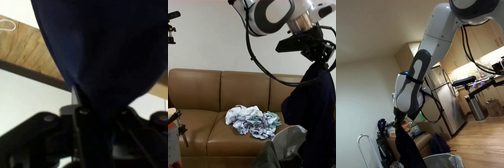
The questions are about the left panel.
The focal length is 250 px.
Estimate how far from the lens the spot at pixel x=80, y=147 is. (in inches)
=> About 3.7 in
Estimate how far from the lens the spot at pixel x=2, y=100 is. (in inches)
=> About 81.7 in
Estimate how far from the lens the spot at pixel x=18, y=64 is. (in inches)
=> About 91.6 in
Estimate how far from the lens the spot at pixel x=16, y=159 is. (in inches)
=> About 3.7 in
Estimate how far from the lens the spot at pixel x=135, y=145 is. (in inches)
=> About 4.1 in
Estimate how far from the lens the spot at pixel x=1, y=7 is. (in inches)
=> About 43.9 in
